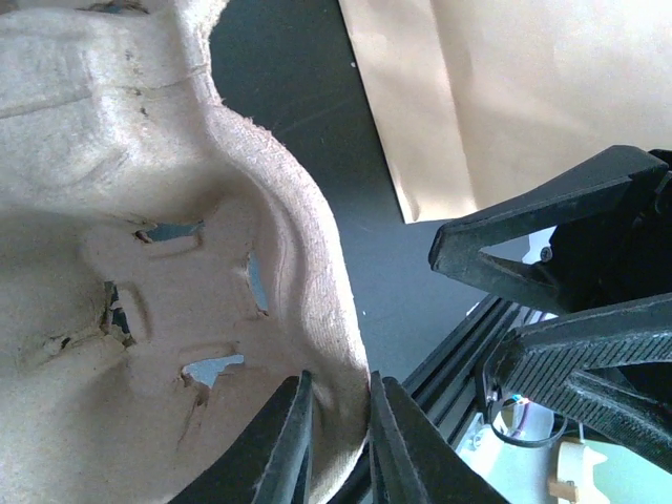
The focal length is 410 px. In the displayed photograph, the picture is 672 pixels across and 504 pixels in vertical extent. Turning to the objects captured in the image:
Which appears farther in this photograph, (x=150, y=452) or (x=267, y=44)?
(x=267, y=44)

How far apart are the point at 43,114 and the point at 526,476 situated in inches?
27.12

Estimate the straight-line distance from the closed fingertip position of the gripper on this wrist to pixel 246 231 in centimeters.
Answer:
5.1

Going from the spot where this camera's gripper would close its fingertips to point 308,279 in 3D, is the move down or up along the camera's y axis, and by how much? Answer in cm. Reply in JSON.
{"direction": "up", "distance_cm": 2.8}

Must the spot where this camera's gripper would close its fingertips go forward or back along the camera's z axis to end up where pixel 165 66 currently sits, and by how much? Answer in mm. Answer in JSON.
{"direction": "back", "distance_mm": 20}

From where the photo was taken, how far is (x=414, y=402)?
7.6 centimetres

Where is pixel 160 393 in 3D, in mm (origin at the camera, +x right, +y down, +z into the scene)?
(-54, 42, 125)

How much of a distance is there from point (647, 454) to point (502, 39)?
0.210 metres

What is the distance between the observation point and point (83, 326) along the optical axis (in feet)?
0.391

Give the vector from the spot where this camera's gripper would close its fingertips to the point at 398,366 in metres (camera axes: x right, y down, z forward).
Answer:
(0.044, 0.048, 0.205)

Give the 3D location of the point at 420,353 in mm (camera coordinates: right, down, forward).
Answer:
(67, 79, 332)

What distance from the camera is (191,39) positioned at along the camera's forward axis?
0.074 meters

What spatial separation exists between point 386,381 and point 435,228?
30.0cm

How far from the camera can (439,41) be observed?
0.247 m

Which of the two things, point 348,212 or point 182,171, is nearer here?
point 182,171

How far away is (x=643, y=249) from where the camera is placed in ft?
0.472

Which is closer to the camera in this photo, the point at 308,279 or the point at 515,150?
the point at 308,279

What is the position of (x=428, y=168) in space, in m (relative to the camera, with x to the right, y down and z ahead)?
(0.064, -0.060, 0.287)

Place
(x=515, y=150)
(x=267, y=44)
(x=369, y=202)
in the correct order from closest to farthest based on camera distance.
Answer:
(x=267, y=44), (x=515, y=150), (x=369, y=202)

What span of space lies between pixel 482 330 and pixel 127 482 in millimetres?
414

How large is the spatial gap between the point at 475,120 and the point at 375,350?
0.160 meters

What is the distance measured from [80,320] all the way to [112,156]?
64 millimetres

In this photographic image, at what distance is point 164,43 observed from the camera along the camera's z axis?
0.075 meters

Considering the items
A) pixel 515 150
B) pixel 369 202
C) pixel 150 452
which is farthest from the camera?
pixel 369 202

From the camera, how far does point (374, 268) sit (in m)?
0.279

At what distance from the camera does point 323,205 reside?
83 millimetres

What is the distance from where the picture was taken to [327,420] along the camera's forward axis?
0.069 metres
